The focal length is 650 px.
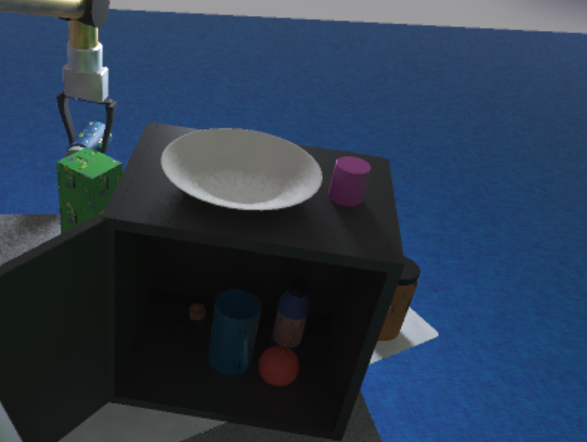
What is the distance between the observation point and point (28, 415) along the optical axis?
74.8 centimetres

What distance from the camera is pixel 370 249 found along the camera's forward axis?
30.12 inches

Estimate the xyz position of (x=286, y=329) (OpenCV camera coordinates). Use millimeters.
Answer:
(-12, 168, 1003)

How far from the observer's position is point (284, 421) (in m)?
0.915

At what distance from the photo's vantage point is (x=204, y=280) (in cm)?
109.1

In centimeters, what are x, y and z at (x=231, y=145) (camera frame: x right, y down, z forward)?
(-8.6, -10.1, 89.8)

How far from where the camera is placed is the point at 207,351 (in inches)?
39.46

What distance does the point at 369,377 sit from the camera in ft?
7.393

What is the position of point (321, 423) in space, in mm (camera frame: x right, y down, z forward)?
(41, 291, 925)

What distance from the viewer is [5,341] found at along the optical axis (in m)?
0.661

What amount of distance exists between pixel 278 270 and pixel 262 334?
0.108 meters

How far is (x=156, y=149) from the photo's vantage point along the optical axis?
879mm

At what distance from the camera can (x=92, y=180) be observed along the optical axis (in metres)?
1.004
